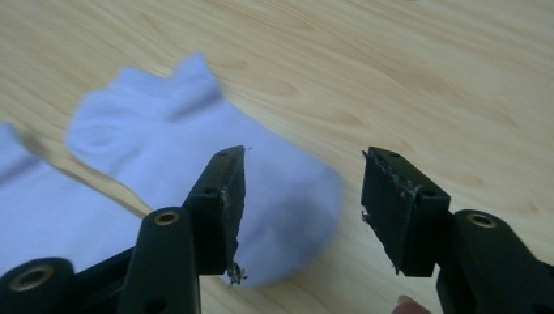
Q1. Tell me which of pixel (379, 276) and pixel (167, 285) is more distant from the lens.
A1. pixel (379, 276)

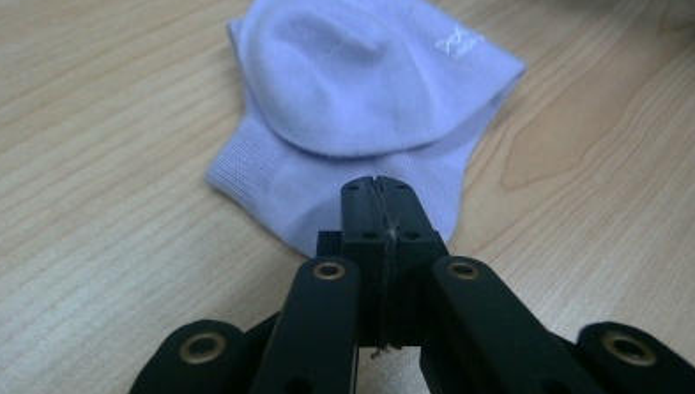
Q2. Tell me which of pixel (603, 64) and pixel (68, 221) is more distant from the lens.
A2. pixel (603, 64)

